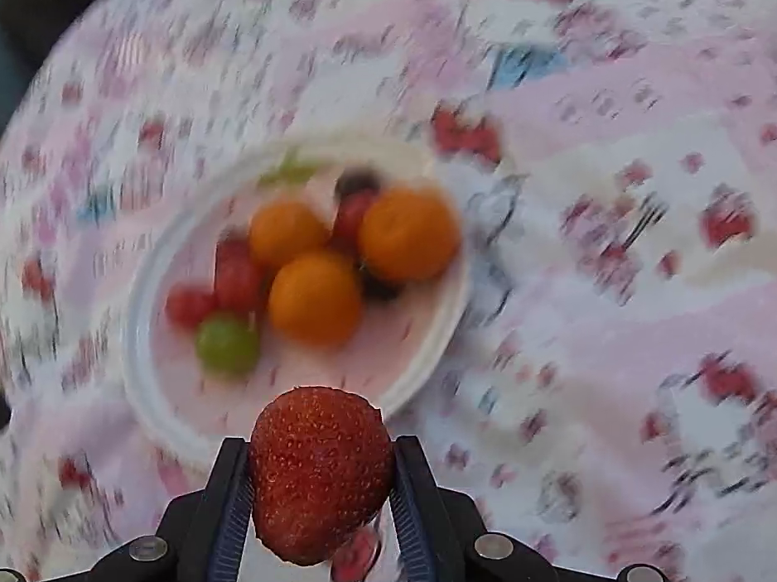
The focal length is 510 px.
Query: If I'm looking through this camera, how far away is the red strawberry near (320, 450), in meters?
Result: approximately 0.104m
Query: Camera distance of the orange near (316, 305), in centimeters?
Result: approximately 22.4cm
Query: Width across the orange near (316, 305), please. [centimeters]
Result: approximately 4.2cm
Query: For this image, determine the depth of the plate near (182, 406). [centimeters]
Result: approximately 25.7cm
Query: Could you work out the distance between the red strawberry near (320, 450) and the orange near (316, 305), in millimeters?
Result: approximately 125mm
